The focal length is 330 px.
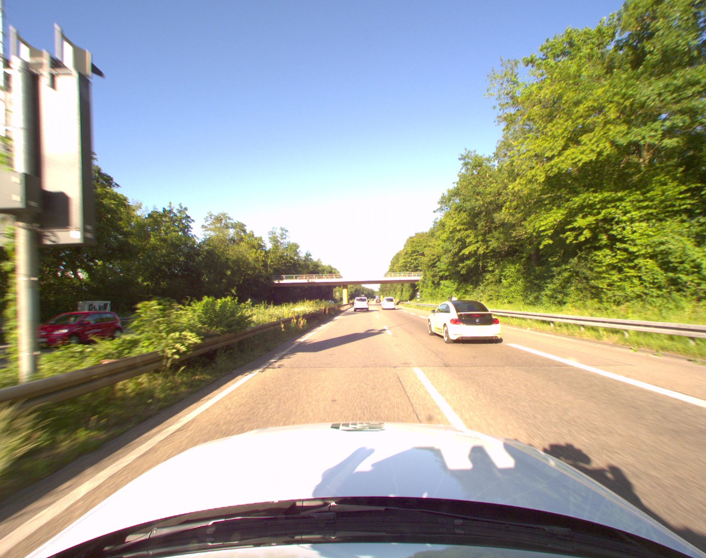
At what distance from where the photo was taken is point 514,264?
84.7 feet

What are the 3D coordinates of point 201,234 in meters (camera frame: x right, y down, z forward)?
(-19.98, -5.65, 43.51)

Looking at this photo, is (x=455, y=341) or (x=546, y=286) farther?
(x=546, y=286)

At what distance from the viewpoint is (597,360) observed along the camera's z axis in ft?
24.8

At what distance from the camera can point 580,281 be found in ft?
58.4

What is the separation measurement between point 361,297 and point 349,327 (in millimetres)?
21605

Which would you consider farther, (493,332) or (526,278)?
(526,278)

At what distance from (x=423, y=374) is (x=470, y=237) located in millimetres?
23688

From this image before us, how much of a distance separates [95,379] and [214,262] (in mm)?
37968

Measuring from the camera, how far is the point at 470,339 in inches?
390

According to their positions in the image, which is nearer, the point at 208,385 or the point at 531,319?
the point at 208,385

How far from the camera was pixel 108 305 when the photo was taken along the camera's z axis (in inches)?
959

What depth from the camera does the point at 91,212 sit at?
470cm

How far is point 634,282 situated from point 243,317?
16160mm

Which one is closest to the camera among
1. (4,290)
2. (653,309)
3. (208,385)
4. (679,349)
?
(208,385)

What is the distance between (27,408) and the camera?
3.01 meters

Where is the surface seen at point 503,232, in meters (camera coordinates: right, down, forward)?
(12.00, -3.59, 26.32)

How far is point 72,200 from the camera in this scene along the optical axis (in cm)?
454

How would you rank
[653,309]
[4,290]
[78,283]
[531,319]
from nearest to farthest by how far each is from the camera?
1. [653,309]
2. [531,319]
3. [4,290]
4. [78,283]

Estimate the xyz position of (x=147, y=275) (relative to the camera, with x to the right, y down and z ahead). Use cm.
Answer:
(-1964, -30, 3119)

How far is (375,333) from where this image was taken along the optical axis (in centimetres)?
1415

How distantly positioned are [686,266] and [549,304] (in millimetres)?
8246

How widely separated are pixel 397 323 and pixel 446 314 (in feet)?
26.2
